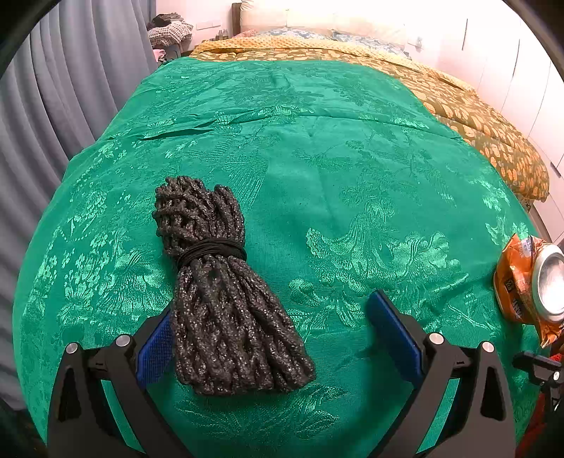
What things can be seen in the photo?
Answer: Bundle of yarn, bedspread, gripper fingers, curtain, patterned cloth, orange wrapper
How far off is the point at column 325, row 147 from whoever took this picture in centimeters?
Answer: 19.7 centimeters
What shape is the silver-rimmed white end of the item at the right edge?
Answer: Round
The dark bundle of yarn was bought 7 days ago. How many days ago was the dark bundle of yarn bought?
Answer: It was bought 7 days ago.
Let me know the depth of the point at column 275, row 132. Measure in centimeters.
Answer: 21.2 centimeters
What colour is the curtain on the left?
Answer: The curtain is grey.
